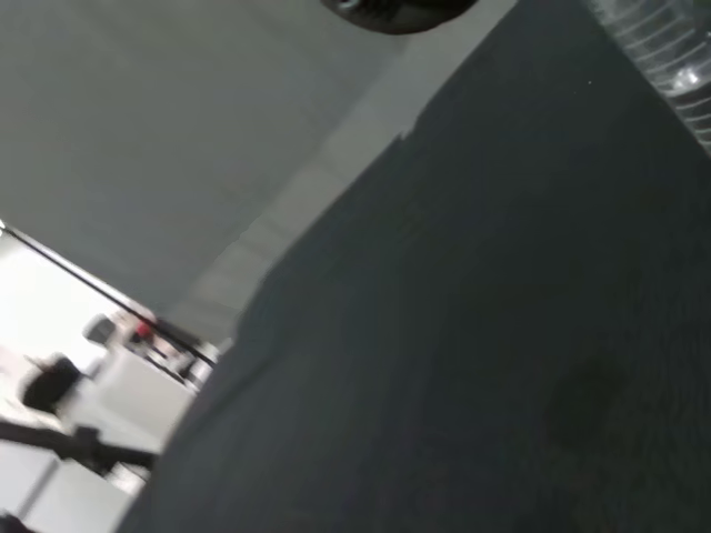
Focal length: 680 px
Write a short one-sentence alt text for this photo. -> A tilted close-up view of a dark surface beside a grey area, with blurry white and black objects in the background at the lower left.
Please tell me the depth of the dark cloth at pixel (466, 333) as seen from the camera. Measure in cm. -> About 31.2cm.
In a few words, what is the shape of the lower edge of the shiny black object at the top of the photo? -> Rounded, like a curve
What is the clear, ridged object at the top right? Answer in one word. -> Bottle
